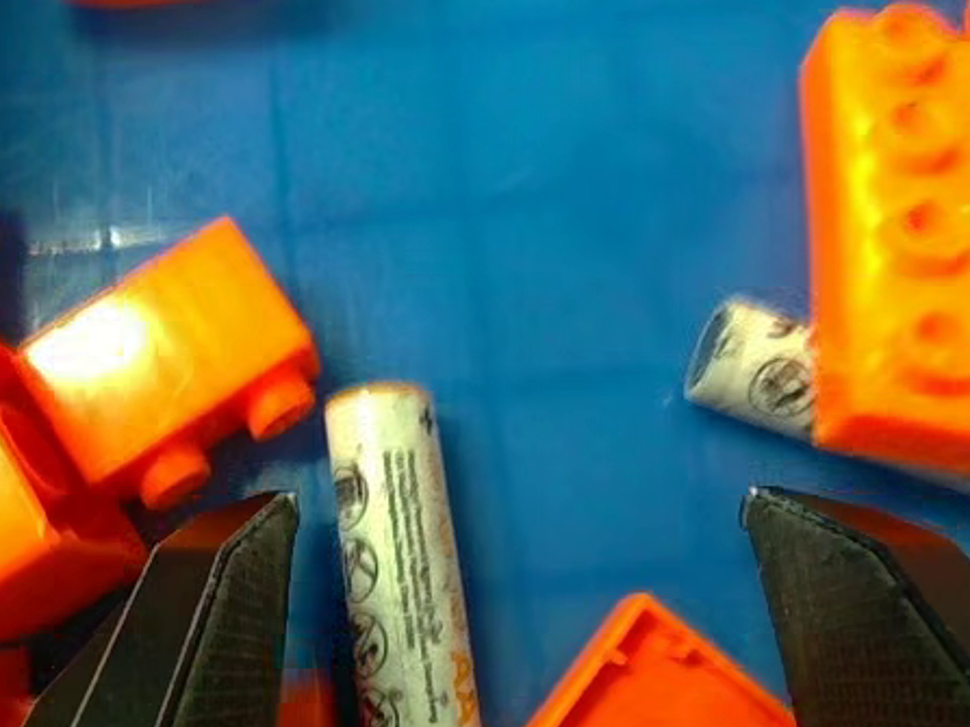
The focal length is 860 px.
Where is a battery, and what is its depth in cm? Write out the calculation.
Position in the image: (406, 591)
Opposite edges: (346, 599), (460, 584)
Apparent size = √((460 - 346)² + (599 - 584)²) = 115 px
Real size ≈ 1.4 cm
Depth = focal length · real size / apparent size = 860 · 1.4 / 115 = 10.5 cm
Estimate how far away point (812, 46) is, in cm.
11.8
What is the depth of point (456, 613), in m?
0.106
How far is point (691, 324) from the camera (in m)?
0.120
